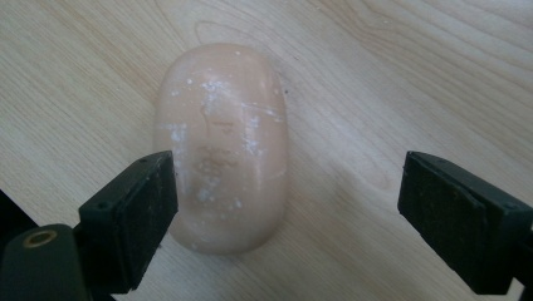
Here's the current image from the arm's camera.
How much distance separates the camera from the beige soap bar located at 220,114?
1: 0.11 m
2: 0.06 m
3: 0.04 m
1: 0.11 m

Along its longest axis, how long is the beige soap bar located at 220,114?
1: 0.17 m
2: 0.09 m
2: 0.09 m

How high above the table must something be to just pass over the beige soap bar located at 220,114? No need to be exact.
0.03 m

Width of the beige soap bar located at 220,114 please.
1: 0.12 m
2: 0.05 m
2: 0.05 m

